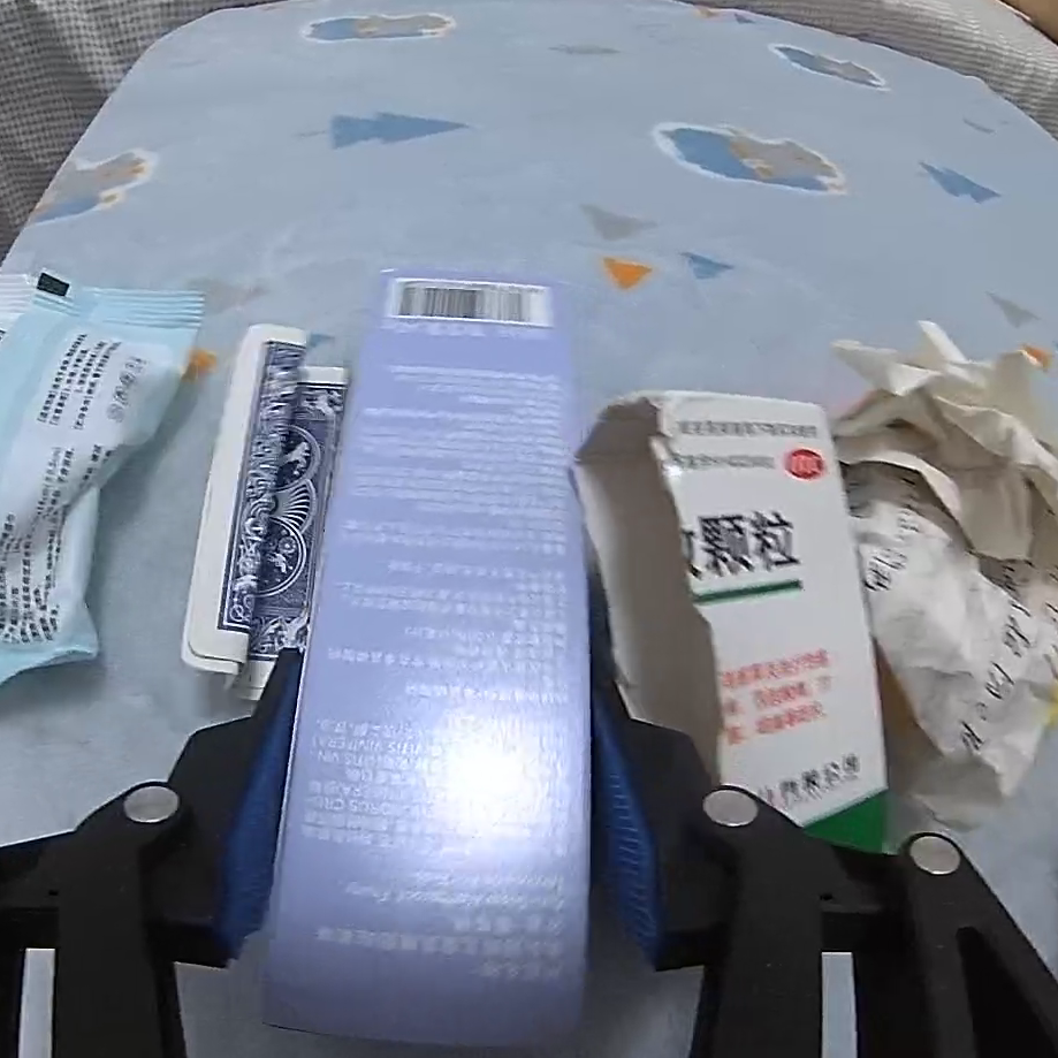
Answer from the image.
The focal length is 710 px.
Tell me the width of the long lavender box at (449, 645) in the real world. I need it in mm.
43 mm

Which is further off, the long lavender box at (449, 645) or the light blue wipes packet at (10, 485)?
The light blue wipes packet

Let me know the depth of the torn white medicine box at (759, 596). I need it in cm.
9.5 cm

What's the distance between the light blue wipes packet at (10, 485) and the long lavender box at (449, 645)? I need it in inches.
3.8 in

